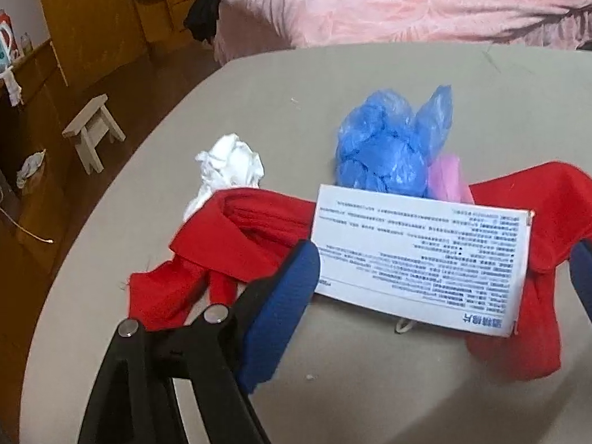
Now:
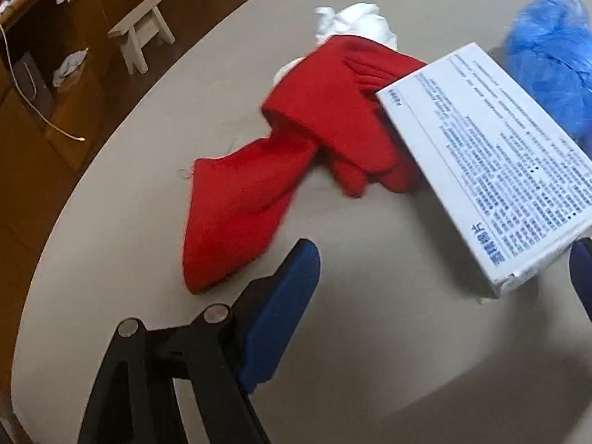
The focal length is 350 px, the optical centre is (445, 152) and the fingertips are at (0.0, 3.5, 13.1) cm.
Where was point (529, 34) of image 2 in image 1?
[352, 142]
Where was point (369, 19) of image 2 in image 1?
[238, 152]
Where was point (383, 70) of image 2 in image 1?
[252, 211]
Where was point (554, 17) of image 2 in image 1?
[374, 121]
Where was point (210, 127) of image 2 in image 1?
[141, 245]
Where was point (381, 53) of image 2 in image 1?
[249, 196]
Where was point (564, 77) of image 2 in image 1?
[370, 184]
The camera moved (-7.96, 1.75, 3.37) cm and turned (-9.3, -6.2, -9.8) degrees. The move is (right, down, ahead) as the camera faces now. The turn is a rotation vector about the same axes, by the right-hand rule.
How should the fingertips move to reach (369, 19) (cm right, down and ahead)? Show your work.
In image 1: (238, 152)
Lens distortion: too large to triangulate
Depth by eye ~ 19.0 cm
Right of the camera ~ -4.4 cm
Down from the camera ~ -7.7 cm
Offset = (right, down, depth) - fingertips = (-4.4, -7.7, 19.0) - (0.0, 3.5, 13.1) = (-4.4, -11.2, 5.9) cm
Between the fingers? no
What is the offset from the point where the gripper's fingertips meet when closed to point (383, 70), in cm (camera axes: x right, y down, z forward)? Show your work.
In image 1: (252, 211)
Lens distortion: too large to triangulate
Depth by eye ~ 16.4 cm
Right of the camera ~ -3.0 cm
Down from the camera ~ -4.0 cm
Offset = (right, down, depth) - fingertips = (-3.0, -4.0, 16.4) - (0.0, 3.5, 13.1) = (-3.0, -7.5, 3.3) cm
Between the fingers? no
